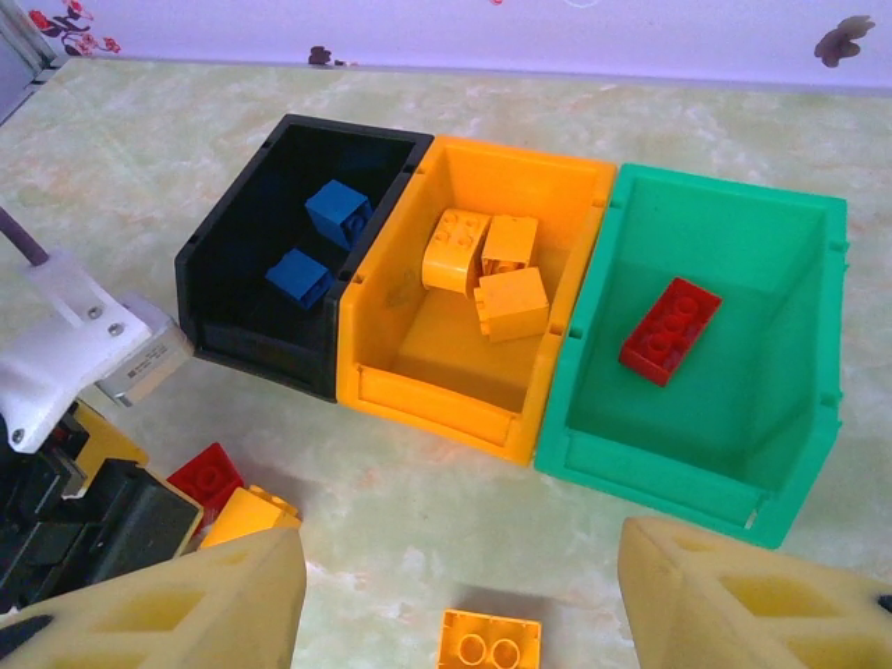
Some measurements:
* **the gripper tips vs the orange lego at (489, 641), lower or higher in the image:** higher
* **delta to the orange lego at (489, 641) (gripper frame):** 2 centimetres to the right, 17 centimetres down, 10 centimetres forward
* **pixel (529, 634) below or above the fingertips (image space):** below
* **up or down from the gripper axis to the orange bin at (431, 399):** down
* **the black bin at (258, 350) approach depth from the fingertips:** 24 centimetres
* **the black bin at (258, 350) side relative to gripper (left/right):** left
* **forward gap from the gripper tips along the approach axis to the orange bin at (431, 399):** 19 centimetres
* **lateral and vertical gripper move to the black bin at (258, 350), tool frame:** 12 centimetres to the left, 8 centimetres down
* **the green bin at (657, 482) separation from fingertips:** 20 centimetres
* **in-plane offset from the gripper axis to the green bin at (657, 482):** 10 centimetres to the right, 11 centimetres down
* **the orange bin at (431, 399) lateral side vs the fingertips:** left
